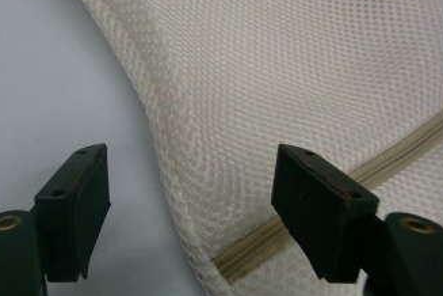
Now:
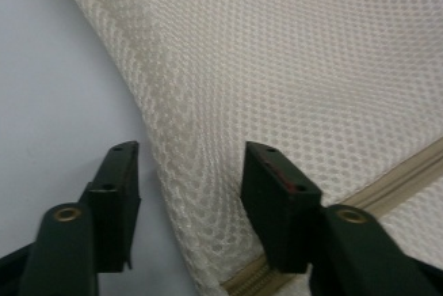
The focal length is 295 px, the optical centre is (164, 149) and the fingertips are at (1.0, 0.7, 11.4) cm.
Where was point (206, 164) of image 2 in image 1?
[202, 155]
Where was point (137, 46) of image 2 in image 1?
[142, 48]
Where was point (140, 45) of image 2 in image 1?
[144, 47]
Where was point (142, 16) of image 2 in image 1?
[147, 21]
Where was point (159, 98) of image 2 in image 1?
[161, 95]
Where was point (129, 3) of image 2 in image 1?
[135, 8]
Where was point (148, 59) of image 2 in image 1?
[151, 60]
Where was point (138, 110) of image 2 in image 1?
[142, 106]
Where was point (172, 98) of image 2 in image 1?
[171, 96]
